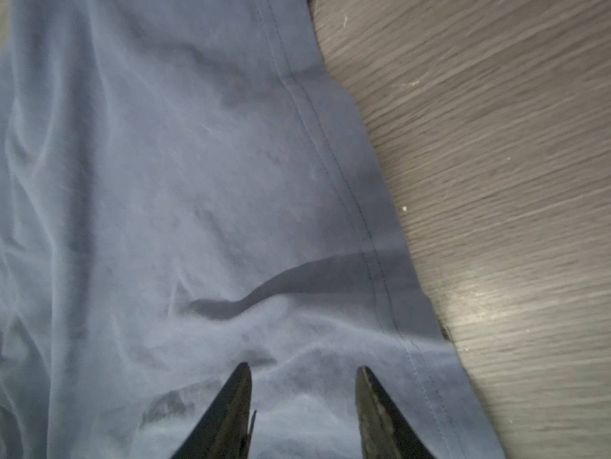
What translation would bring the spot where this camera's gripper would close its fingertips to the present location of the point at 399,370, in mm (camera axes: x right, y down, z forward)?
(49, 20, 43)

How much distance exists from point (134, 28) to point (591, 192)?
23.2 cm

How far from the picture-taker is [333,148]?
12.7 cm

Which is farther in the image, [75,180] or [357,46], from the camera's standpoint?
[75,180]

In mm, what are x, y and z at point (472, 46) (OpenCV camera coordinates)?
(68, -70, 103)

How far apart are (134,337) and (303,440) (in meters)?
0.144

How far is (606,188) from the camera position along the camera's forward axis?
9.7 cm

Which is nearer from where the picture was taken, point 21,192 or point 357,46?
point 357,46

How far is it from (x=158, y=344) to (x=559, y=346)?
23.7cm

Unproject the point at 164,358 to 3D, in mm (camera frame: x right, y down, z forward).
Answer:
(-104, 88, 191)

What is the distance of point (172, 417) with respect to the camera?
19.6 centimetres

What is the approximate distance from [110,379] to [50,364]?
9.1 centimetres

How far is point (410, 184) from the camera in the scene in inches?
4.74

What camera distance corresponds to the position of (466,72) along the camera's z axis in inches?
4.16

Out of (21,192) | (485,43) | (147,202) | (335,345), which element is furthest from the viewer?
(21,192)

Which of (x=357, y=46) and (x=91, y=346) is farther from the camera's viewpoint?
(x=91, y=346)

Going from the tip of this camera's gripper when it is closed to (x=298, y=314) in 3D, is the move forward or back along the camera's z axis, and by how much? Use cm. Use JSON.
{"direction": "forward", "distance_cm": 4.7}

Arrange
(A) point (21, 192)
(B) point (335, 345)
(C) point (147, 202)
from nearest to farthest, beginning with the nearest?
(B) point (335, 345)
(C) point (147, 202)
(A) point (21, 192)

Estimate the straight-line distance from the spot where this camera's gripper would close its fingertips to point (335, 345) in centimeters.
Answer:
5.2

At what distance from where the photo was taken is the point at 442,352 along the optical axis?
130 millimetres

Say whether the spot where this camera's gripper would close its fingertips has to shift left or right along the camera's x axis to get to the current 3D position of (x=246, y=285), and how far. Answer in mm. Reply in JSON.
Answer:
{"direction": "left", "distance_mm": 38}

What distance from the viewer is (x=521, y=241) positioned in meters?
0.110

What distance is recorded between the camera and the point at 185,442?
0.202ft

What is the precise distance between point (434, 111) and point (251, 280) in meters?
0.124

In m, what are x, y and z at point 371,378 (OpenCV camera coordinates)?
(0.022, 0.046, 0.084)

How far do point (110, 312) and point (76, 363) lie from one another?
0.077 meters

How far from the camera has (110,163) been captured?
17.5 centimetres
